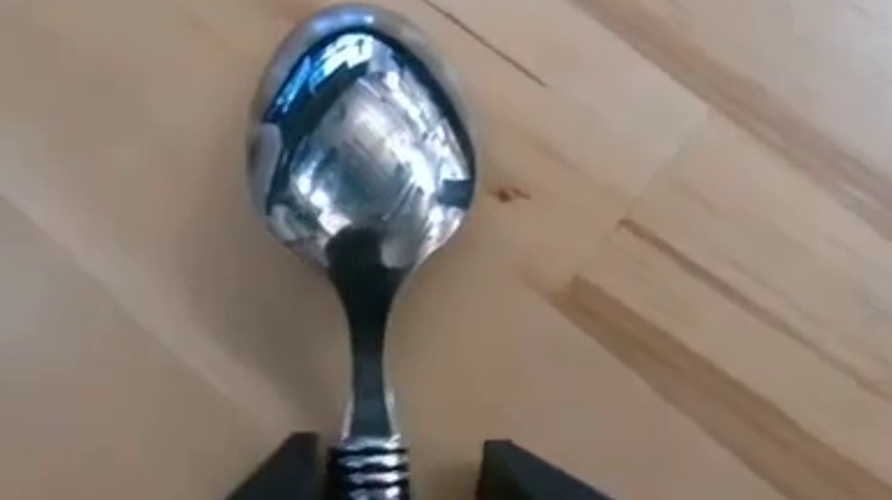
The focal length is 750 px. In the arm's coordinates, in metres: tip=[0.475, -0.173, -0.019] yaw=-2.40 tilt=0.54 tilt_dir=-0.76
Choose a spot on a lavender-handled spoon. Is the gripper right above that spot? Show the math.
Lavender-handled spoon: pixel (360, 156)
Spot straight below the gripper: (423, 465)
Offset right in the image ≈ -0.008 m
Offset up in the image ≈ 0.034 m
Image right, in the arm's axes = (cos(yaw), sin(yaw)) = (cos(-2.40), sin(-2.40)) = (-0.737, -0.675)
Image up, in the arm's axes = (-sin(yaw), cos(yaw)) = (0.675, -0.737)
Move = offset right × image right + offset up × image up = -0.008 × (-0.737, -0.675) + 0.034 × (0.675, -0.737) = (0.029, -0.020) m
Goal = tip + move = (0.475, -0.173) + (0.029, -0.020) = (0.504, -0.193) m
Distance to move = √(0.029² + (-0.020)²) = 0.035 m
Lined up (within 0.02 m)? 0.035 ≥ 0.02, so no
